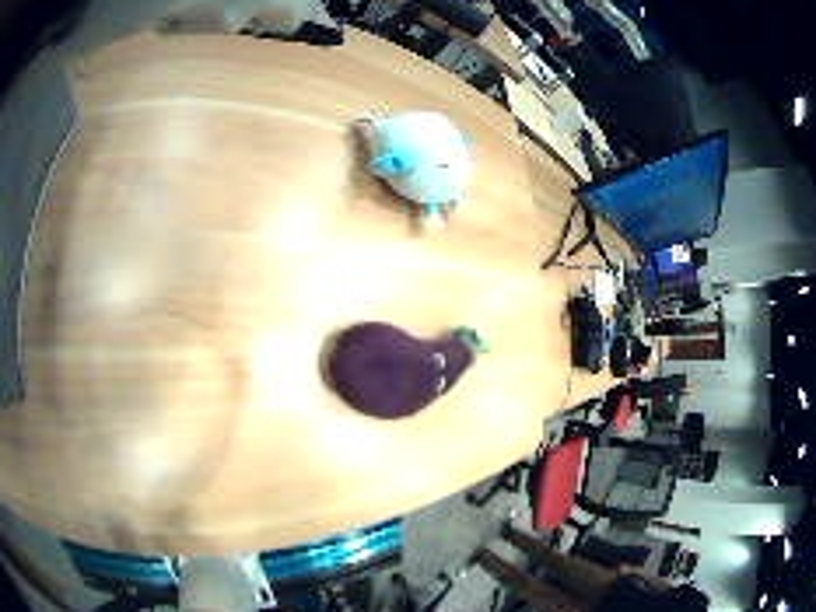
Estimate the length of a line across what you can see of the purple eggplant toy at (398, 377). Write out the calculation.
Physical size ≈ 7.9 cm
Endpoints: (394, 419), (403, 329)
Size in the image = √((403 − 394)² + (419 − 329)²) = 90 px
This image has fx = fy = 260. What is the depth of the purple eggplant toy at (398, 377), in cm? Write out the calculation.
Depth = focal length × physical size ÷ size in the image = 260 × 7.9 ÷ 90 = 22.8 cm
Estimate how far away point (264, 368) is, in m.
0.217
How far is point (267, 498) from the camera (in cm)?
20.2
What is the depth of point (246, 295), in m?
0.212
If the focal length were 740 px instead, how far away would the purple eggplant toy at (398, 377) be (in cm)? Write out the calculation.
Depth = focal length × physical size ÷ size in the image = 740 × 7.9 ÷ 90 = 65.0 cm
